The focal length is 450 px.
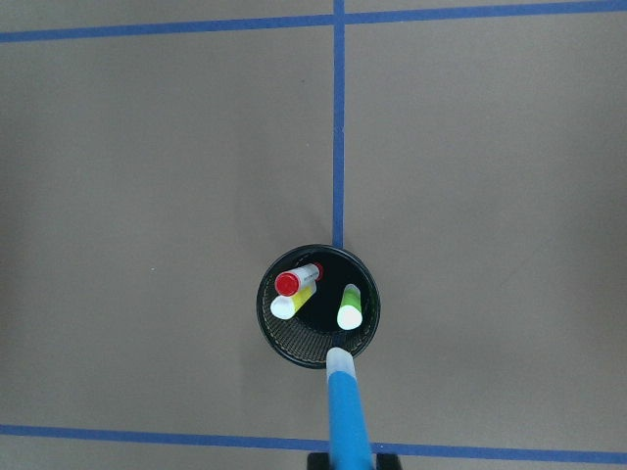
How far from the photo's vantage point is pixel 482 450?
0.408m

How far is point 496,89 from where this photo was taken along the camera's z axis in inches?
16.04

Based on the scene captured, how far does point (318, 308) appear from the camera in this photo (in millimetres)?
423

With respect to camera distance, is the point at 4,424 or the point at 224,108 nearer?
the point at 224,108

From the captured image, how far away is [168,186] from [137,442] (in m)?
0.255

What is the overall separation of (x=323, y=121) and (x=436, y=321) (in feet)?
0.697

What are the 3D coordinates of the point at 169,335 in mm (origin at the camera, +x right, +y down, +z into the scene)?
(-141, 100, 442)

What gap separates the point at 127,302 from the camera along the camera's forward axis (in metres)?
0.447

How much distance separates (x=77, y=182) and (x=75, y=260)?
7.9cm

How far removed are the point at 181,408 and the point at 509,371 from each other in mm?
311

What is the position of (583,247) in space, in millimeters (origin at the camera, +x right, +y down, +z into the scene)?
(239, 12, 399)

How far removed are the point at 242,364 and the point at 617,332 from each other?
340 millimetres

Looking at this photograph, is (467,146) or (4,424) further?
(4,424)

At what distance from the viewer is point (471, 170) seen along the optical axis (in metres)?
0.410

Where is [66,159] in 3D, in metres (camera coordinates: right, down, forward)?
(-0.249, -0.075, 0.453)

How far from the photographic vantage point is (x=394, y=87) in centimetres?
41.7

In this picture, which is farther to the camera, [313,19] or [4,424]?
[4,424]

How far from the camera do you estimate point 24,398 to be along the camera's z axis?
46.1 centimetres

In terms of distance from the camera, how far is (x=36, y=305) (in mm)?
458

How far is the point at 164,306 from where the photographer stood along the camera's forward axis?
1.452 feet

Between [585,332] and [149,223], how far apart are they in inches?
16.37
